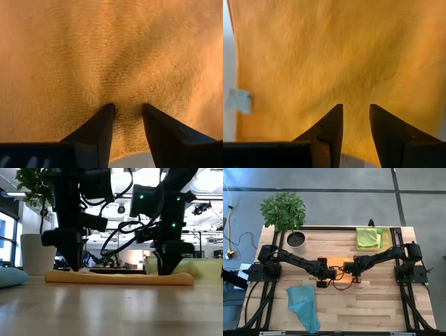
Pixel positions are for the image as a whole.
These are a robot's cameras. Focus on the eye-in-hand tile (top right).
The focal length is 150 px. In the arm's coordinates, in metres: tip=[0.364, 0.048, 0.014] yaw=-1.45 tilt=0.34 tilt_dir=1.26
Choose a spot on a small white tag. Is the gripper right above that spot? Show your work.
Small white tag: pixel (240, 99)
Where the gripper would land: (365, 100)
Offset right in the picture ≈ -0.145 m
Offset up in the picture ≈ -0.010 m
Picture right, in the arm's axes = (cos(yaw), sin(yaw)) = (cos(-1.45), sin(-1.45)) = (0.121, -0.993)
Picture up, in the arm's axes = (-sin(yaw), cos(yaw)) = (0.993, 0.121)
Move = offset right * picture right + offset up * picture up = -0.145 * (0.121, -0.993) + (-0.010) * (0.993, 0.121) = (-0.027, 0.143) m
Target = tip + move = (0.364, 0.048) + (-0.027, 0.143) = (0.337, 0.191) m
Distance to move = sqrt((-0.027)^2 + 0.143^2) = 0.146 m
Lined up (within 0.02 m)? 0.146 >= 0.02, so no
